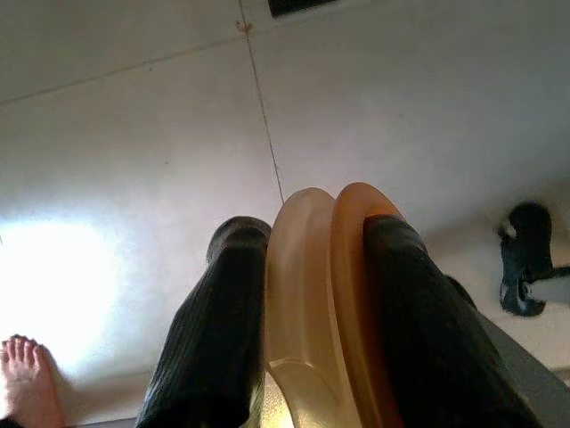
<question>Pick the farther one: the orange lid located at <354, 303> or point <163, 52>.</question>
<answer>Point <163, 52>.</answer>
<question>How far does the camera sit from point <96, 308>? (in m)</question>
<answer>0.71 m.</answer>
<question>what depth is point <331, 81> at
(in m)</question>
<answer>0.59 m.</answer>
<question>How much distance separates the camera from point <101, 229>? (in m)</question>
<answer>0.68 m.</answer>
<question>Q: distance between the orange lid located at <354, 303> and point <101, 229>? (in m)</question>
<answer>0.71 m.</answer>
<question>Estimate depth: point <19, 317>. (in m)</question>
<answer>0.74 m.</answer>
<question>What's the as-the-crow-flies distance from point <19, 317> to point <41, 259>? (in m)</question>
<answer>0.14 m.</answer>
